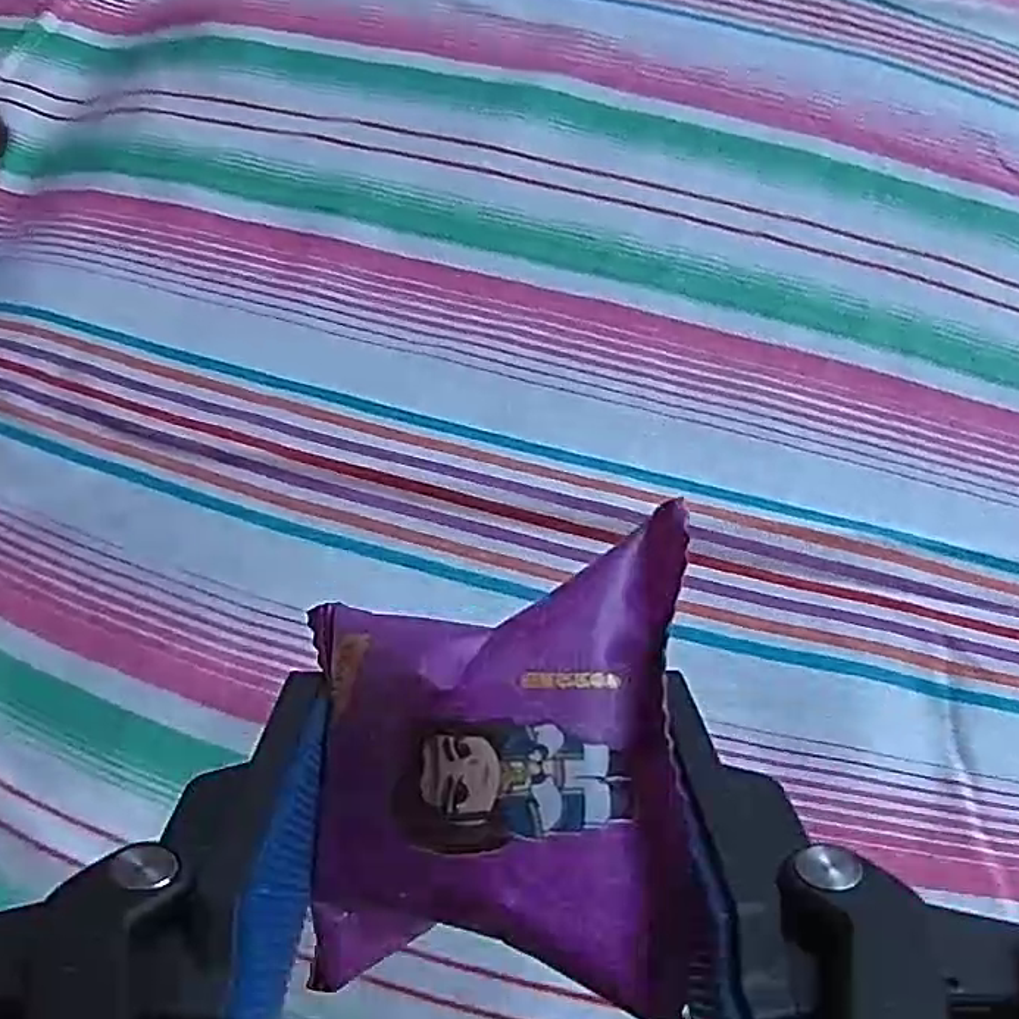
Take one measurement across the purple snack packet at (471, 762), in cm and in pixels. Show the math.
Physical span: about 4.1 cm
Edges: (326, 763), (671, 762)
Span in pixels = sqrt((671 - 326)^2 + (763 - 762)^2) = 345 px
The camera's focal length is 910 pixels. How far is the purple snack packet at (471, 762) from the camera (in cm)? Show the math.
Depth = focal length * physical span / span in pixels = 910 * 4.1 / 345 = 10.8 cm
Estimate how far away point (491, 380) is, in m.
0.193
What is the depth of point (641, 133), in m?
0.222
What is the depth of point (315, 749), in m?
0.103
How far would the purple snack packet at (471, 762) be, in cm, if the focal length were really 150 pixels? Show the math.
Depth = focal length * physical span / span in pixels = 150 * 4.1 / 345 = 1.8 cm
